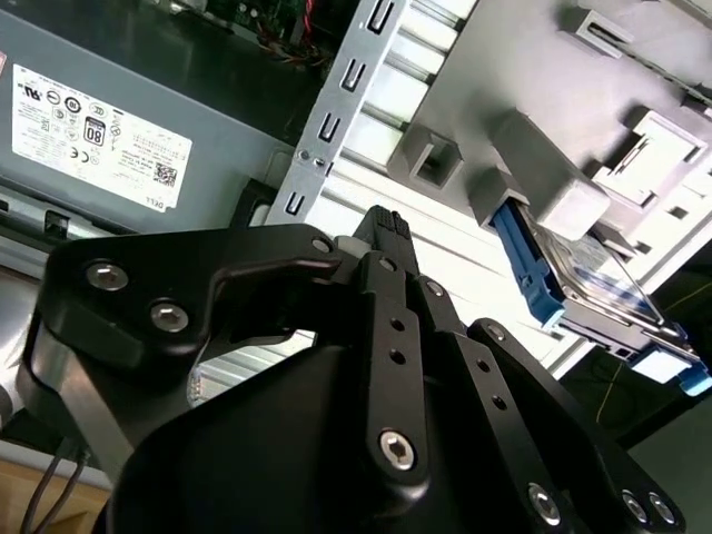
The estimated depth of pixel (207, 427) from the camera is 0.063m.
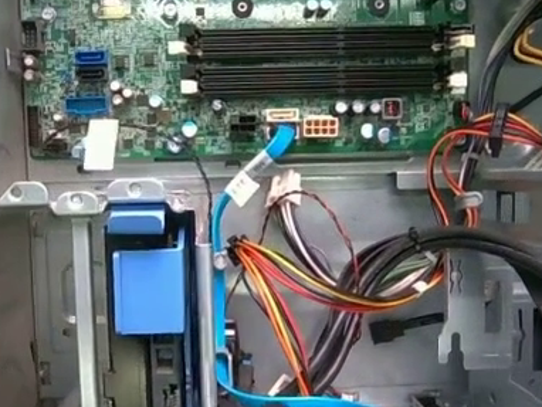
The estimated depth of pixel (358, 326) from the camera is 0.281m.
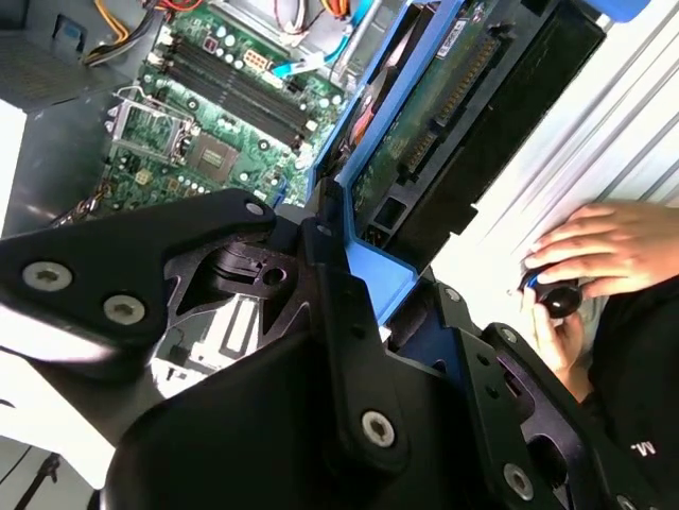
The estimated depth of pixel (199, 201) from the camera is 0.100m.
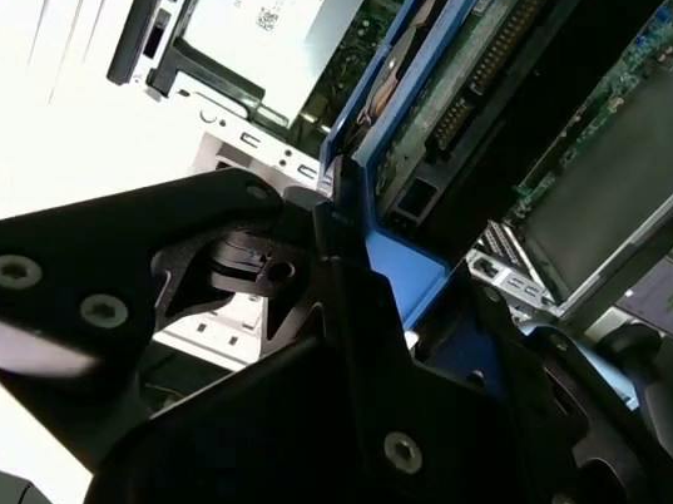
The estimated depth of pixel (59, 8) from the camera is 0.408m.
